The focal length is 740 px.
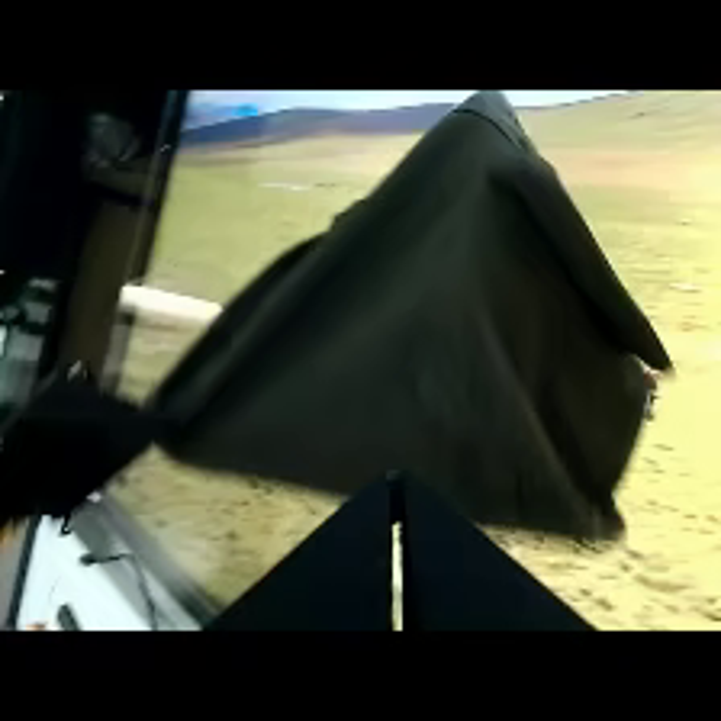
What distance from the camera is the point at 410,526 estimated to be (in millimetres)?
135

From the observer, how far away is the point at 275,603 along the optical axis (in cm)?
10.5

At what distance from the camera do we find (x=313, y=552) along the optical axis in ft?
0.402

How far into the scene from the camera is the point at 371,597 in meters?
0.112

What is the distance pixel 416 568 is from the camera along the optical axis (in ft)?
0.401

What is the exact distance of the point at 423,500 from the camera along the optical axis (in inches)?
5.73

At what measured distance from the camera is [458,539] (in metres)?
0.127

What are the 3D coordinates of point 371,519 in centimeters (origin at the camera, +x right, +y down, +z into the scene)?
(1.1, 2.2, 13.6)

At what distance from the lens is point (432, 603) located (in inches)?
4.45

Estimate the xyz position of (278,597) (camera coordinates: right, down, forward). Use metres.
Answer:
(-0.005, 0.029, 0.107)

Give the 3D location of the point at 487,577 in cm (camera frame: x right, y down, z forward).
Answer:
(2.7, 2.7, 11.3)

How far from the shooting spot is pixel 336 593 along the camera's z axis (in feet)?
0.354
